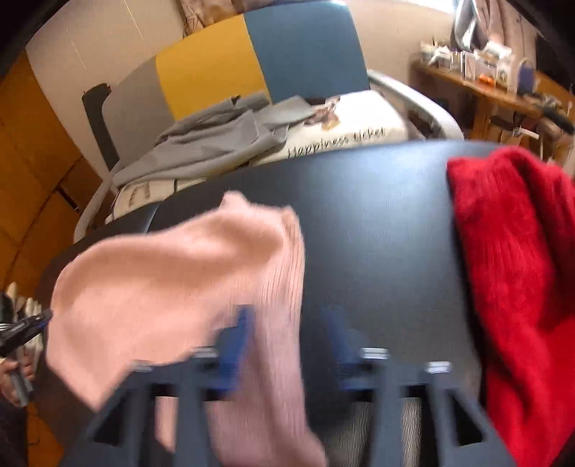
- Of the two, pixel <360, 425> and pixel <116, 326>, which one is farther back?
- pixel <116, 326>
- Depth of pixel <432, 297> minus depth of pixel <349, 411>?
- 1.2 in
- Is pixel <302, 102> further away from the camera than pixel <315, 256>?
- yes
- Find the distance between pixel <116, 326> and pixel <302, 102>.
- 26.7 in
